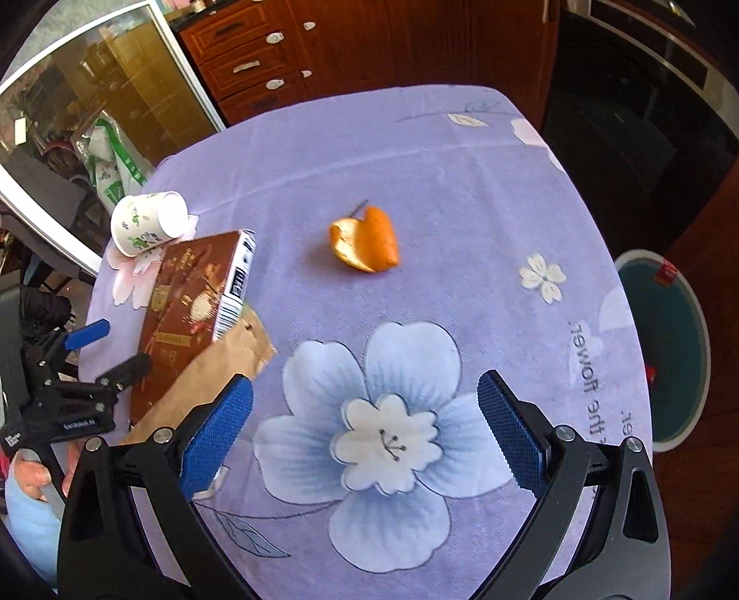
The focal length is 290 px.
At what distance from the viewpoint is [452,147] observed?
0.821ft

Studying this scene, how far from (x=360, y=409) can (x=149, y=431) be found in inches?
6.48

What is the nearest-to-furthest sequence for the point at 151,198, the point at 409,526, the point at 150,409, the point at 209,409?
the point at 209,409, the point at 409,526, the point at 150,409, the point at 151,198

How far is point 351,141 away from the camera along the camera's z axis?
0.279m

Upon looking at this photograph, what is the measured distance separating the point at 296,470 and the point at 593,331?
226mm

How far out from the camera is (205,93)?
86.8 centimetres

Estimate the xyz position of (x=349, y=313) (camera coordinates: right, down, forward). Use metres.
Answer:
(-0.011, 0.011, 0.195)

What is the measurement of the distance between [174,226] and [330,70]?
44.32 inches

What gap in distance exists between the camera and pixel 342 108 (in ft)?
1.041

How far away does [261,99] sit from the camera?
39.24 inches

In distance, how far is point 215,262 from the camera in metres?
0.191

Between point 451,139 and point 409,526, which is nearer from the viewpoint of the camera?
point 409,526

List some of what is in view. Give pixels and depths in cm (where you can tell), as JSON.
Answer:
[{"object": "dark oven", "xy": [638, 120]}, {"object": "orange peel", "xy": [367, 240], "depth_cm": 19.7}, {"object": "tan paper packet", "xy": [217, 369], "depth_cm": 15.7}, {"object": "brown snack box", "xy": [185, 305], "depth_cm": 18.5}, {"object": "paper cup", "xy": [149, 222], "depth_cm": 22.7}, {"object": "teal trash bin", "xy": [665, 346]}]

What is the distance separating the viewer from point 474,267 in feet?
0.633

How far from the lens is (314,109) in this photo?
0.329 metres

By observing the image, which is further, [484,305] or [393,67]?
[393,67]

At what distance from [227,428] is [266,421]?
0.306 ft

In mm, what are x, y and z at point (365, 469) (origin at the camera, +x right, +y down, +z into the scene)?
(0, 104, 150)
